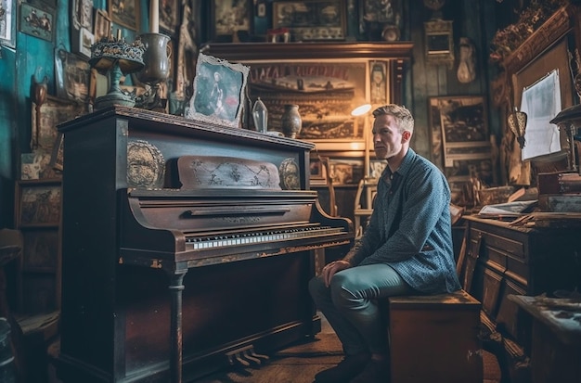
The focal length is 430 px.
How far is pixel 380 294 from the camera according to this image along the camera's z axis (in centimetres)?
239

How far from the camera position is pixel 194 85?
9.65ft

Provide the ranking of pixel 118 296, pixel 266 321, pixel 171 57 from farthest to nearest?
pixel 171 57 > pixel 266 321 > pixel 118 296

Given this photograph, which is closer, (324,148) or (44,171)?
(44,171)

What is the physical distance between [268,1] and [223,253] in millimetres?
4616

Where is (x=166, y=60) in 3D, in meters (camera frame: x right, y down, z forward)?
(-0.83, -0.88, 2.92)

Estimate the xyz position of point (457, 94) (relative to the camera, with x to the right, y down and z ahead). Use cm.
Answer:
(221, -129, 575)

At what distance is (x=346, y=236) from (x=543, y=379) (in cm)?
155

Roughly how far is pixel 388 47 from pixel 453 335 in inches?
167

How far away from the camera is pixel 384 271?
242 centimetres

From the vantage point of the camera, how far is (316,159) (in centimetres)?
559

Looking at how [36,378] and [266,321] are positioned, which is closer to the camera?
[36,378]

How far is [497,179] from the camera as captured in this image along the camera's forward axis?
5.54m

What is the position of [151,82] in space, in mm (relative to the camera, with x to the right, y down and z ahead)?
(-922, -728, 2881)

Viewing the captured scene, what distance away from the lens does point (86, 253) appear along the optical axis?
247cm

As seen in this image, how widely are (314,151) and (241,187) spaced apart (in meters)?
2.75

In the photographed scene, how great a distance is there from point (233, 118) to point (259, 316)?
148 cm

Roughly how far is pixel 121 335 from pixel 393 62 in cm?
466

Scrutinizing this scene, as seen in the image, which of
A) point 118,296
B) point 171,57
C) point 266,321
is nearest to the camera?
point 118,296

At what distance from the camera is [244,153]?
3.19m

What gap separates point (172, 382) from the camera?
6.95 feet

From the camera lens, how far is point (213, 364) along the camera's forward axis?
282cm

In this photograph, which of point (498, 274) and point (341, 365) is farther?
point (498, 274)
